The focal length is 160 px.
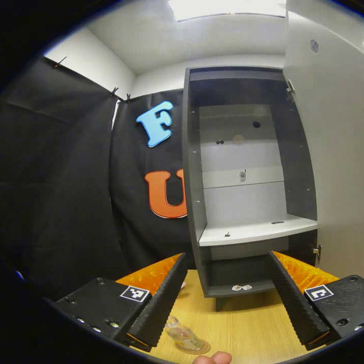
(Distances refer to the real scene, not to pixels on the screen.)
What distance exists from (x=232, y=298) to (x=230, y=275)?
135 millimetres

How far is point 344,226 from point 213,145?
56.9 cm

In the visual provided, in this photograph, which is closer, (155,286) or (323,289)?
(323,289)

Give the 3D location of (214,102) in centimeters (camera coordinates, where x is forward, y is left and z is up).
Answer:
(61.2, -11.7, 39.3)

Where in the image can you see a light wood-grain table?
(247, 324)

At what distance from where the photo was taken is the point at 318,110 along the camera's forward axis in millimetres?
250

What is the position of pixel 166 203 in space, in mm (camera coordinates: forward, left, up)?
(871, 87, -130)

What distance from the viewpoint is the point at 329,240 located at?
0.826 feet

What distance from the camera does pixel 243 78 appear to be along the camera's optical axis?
0.398 metres

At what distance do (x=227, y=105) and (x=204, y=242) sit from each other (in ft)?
2.118

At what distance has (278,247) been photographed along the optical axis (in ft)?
1.768

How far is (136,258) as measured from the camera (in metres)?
0.902

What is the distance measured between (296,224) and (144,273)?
0.441 meters

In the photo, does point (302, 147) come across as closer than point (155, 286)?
No

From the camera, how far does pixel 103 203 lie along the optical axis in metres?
0.874

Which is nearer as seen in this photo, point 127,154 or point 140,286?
point 140,286

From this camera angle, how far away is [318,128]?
0.885 feet

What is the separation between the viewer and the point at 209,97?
560mm
